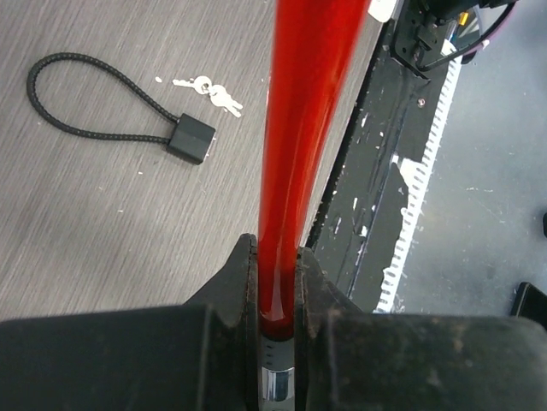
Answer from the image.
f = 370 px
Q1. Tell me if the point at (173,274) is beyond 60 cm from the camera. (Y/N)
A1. N

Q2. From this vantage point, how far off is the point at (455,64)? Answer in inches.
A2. The depth is 18.9 in.

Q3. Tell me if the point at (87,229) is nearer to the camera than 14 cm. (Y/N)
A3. N

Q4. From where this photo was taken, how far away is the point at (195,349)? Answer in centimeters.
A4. Looks like 4.0 cm.

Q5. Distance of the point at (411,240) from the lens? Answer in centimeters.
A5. Roughly 44.7 cm from the viewpoint.

